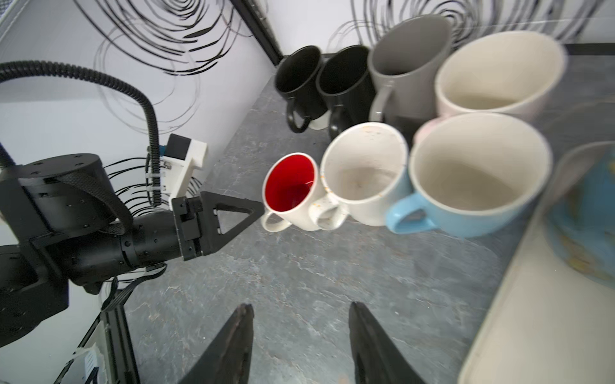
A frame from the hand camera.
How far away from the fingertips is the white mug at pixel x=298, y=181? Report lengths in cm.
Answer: ~22.5 centimeters
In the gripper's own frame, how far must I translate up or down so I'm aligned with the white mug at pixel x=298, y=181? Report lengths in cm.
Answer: down: 4.2 centimeters
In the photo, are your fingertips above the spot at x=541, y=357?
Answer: yes
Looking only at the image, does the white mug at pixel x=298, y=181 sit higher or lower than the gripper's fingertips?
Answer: higher
